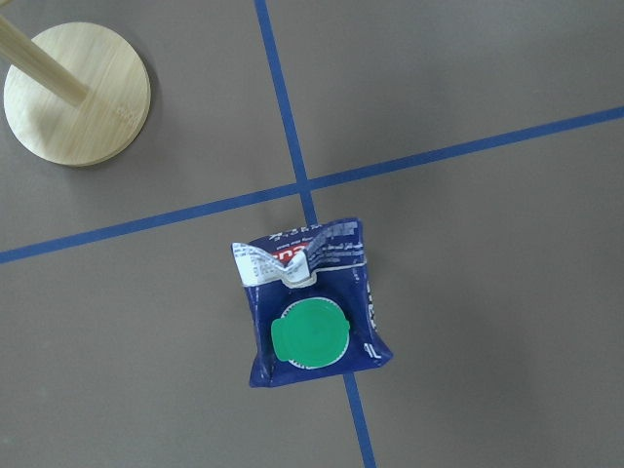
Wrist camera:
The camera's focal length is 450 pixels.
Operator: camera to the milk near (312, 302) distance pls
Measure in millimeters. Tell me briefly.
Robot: From where the picture was taken, the milk near (312, 302) is about 205 mm away.
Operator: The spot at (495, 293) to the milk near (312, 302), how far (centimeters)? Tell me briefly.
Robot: Straight-line distance, the spot at (495, 293) to the milk near (312, 302): 25.3 cm.
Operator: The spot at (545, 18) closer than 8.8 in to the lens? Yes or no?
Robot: no
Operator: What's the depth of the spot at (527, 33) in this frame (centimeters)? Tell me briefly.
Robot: From where the picture was taken, the spot at (527, 33) is about 41.2 cm away.
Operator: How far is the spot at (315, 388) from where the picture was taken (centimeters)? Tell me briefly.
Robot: From the viewpoint of this photo, the spot at (315, 388) is 39.5 cm away.
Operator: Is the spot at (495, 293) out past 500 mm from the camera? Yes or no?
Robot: no
